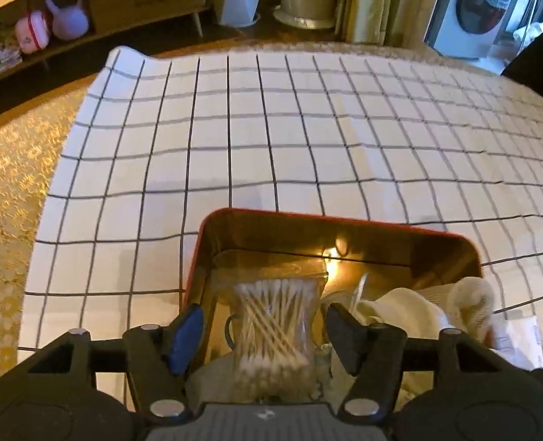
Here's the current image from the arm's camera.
camera-to-spot at (504, 58) distance: 170 cm.
depth reading for the spot at (204, 139): 32 cm.
camera depth of the spot at (112, 59): 36 cm.
the spot at (489, 362) compared to the spot at (94, 303), nearer: The spot at (489, 362).
viewer distance to the spot at (348, 409): 6 cm.
distance from camera to the spot at (23, 301): 21 cm.
